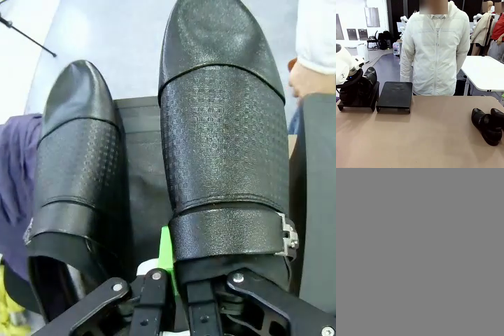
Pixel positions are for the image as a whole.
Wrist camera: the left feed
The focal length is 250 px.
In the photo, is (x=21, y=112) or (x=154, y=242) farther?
(x=21, y=112)

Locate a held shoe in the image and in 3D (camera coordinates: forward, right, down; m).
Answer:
(222, 140), at (0.118, 0.025, -0.013)

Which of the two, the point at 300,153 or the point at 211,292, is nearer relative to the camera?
the point at 211,292

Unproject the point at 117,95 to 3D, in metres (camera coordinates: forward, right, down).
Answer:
(1.456, -0.303, -0.430)

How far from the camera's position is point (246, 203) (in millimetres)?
111

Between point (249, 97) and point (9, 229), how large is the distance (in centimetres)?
81.5

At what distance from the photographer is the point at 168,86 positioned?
133mm

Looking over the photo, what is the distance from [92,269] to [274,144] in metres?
0.130

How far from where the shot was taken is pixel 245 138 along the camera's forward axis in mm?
119

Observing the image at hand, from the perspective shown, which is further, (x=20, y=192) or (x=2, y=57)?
(x=2, y=57)

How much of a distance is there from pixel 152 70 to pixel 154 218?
1395 mm

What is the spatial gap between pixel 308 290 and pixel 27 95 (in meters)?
1.882

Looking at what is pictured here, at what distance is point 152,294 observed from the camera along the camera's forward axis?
9.2 centimetres

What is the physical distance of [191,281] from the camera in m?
0.102

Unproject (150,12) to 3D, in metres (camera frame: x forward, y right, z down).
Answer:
(1.623, -0.139, -1.130)

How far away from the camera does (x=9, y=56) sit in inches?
68.20

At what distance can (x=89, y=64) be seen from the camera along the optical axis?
22.2 centimetres

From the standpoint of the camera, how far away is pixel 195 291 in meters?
0.094
